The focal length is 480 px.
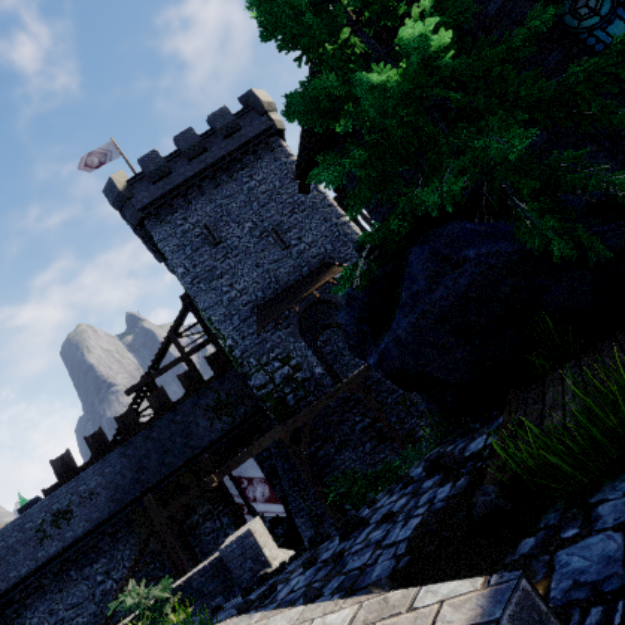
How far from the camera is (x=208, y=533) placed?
25580 millimetres

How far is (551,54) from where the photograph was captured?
8.60 meters

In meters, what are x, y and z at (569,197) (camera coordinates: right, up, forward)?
(3.40, 1.61, 6.80)

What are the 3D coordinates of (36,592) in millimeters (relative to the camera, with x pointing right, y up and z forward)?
(-13667, -13566, 23872)

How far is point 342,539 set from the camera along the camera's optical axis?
622 centimetres

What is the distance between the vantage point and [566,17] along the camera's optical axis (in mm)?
8625

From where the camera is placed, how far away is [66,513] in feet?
80.1

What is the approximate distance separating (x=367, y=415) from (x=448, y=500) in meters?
19.8

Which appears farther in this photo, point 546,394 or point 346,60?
point 346,60

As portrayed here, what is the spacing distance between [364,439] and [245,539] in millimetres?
12523

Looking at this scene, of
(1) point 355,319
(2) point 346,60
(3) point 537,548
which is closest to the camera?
(3) point 537,548

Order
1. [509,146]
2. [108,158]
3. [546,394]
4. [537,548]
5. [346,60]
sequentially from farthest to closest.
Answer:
1. [108,158]
2. [346,60]
3. [546,394]
4. [509,146]
5. [537,548]

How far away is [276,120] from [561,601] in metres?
28.7

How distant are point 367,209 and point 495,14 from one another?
4550mm

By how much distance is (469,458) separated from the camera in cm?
576

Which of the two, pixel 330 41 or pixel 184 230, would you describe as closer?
pixel 330 41

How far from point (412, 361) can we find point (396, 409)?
1798cm

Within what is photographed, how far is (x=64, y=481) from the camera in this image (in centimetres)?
2564

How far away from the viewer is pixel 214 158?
27.2 meters

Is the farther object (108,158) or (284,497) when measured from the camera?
(108,158)

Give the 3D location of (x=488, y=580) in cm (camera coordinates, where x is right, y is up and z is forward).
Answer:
(58, -89, 187)

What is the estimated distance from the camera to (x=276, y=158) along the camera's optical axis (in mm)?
27882

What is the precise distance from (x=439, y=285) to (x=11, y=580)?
26889 mm
